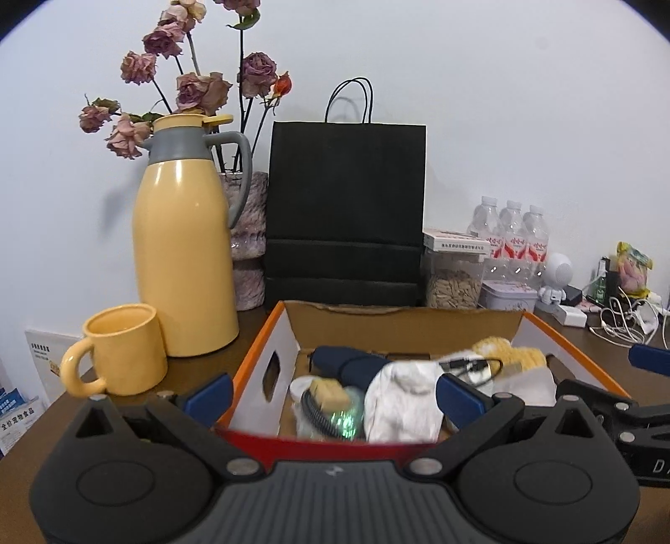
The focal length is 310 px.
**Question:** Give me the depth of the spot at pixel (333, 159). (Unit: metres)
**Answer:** Depth: 0.461 m.

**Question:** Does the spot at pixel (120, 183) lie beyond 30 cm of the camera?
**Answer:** yes

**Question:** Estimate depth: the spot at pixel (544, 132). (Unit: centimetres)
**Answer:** About 51.2 cm.

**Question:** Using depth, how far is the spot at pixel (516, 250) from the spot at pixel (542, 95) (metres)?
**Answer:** They're about 0.396 m apart.

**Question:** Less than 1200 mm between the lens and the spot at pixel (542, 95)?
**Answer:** yes

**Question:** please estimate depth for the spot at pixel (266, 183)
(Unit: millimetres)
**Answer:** 492 mm.

